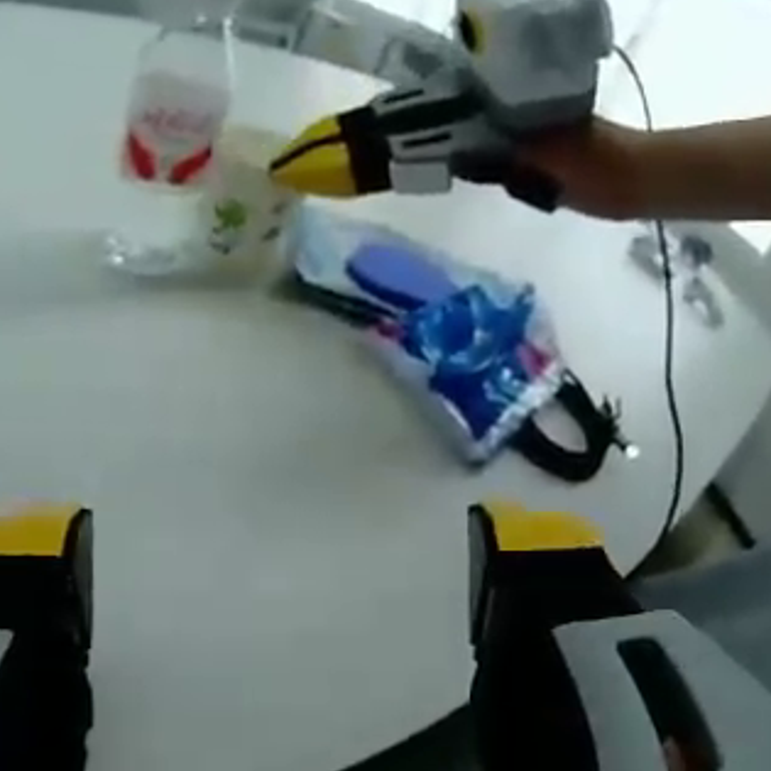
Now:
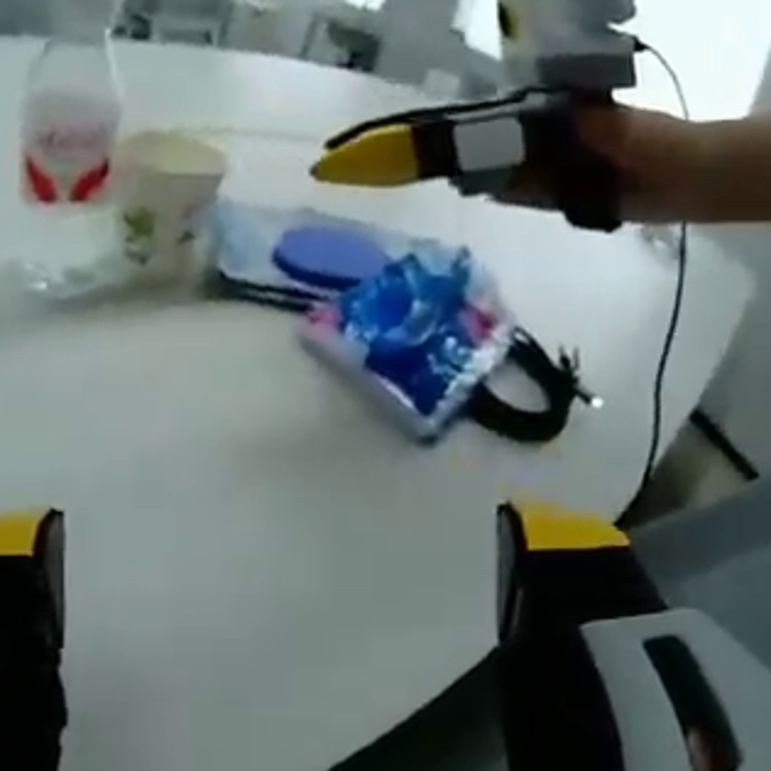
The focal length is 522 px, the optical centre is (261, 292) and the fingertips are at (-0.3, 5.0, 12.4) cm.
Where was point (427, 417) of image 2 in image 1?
[478, 442]
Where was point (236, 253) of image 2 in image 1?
[312, 258]
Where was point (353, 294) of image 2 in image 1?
[419, 315]
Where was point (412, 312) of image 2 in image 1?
[474, 340]
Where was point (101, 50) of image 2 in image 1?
[219, 39]
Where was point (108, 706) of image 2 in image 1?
[132, 691]
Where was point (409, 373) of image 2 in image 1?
[468, 398]
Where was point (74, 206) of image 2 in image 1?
[170, 187]
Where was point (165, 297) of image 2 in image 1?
[241, 290]
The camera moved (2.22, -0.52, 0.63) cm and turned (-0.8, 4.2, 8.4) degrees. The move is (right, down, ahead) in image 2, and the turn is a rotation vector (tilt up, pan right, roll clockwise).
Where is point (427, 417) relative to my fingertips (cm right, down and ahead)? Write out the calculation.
In image 1: (478, 442)
Lens distortion: too large to triangulate
Depth: about 27.3 cm
Right of the camera: about 9.2 cm
Down from the camera: about 6.9 cm
From the fingertips = (right, down, depth) - fingertips = (9.2, 6.9, 27.3) - (-0.3, 5.0, 12.4) = (9.5, 1.9, 14.9) cm
Would the fingertips close on that exact spot? no
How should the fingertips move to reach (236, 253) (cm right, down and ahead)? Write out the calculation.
In image 1: (312, 258)
Lens distortion: small
Corrected for the turn = (312, 258) rotated by (0.8, -4.2, -8.4) degrees = (268, 247)
Parallax in x = 268 - 236 = 32 px
Pixels from centre = 268 - 261 = 7 px
Depth = (focal length * move right - pixels from centre * move ahead) / parallax = (522 * 2.22 - 7 * 0.63) / 32 = (1158.84 - 4.41) / 32 = 1154.43 / 32 = 36.1 cm
Right of the camera = (x - centre x) * depth / focal length = (236 - 261) * 36.1 / 522 = -1.7 cm
Down from the camera = (y - centre y) * depth / focal length = (253 - 292) * 36.1 / 522 = -2.7 cm
From the fingertips = (right, down, depth) - fingertips = (-1.7, -2.7, 36.1) - (-0.3, 5.0, 12.4) = (-1.4, -7.7, 23.7) cm
Would the fingertips close on that exact spot? no
